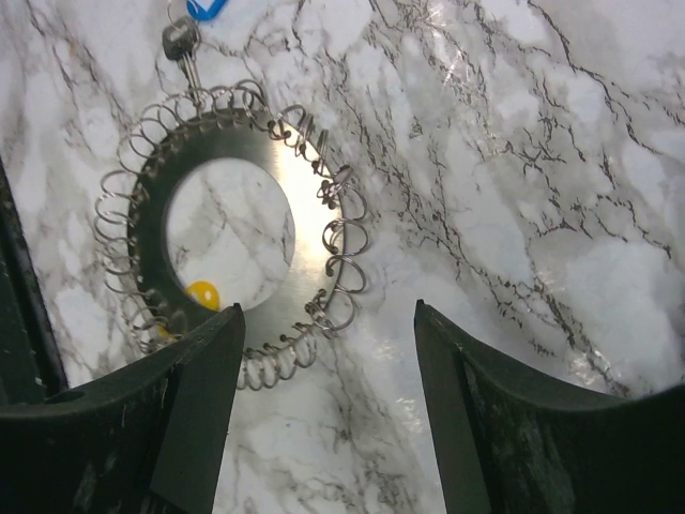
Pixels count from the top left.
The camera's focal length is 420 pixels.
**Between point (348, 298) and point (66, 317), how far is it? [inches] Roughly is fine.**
roughly 8in

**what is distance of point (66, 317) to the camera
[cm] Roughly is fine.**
Roughly 28cm.

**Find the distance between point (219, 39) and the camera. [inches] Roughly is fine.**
It's roughly 9in from the lens.

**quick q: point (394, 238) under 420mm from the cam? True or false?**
True.

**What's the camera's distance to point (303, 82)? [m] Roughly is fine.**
Around 0.22m.

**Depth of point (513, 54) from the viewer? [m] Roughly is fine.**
Roughly 0.18m from the viewpoint.

